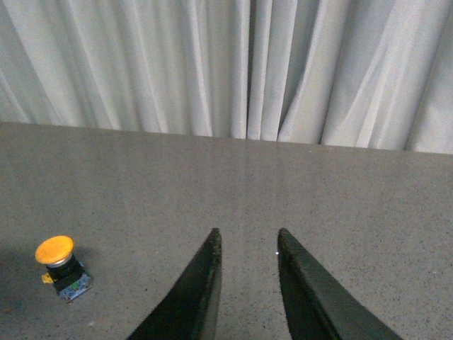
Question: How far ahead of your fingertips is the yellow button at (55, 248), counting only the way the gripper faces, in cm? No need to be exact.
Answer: In the gripper's forward direction, the gap from the tips to the yellow button at (55, 248) measures 15 cm.

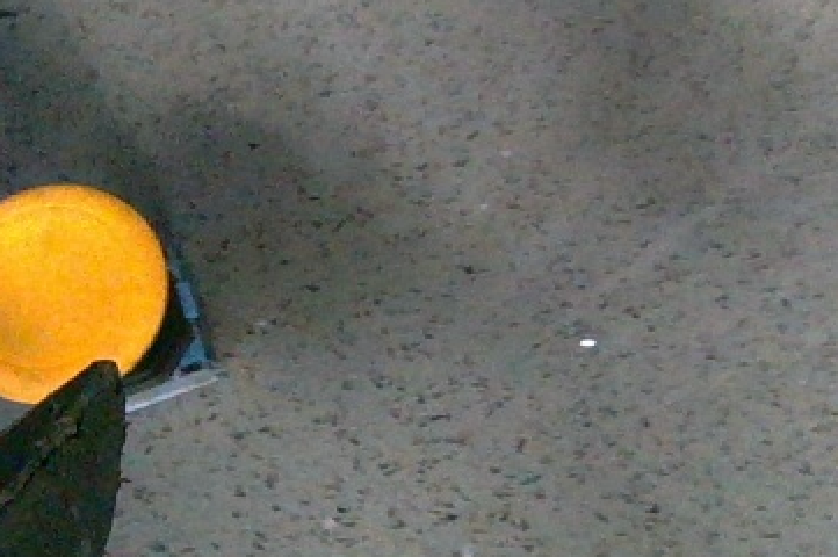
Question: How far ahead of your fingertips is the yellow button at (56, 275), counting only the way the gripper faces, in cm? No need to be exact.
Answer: In the gripper's forward direction, the gap from the tips to the yellow button at (56, 275) measures 6 cm.

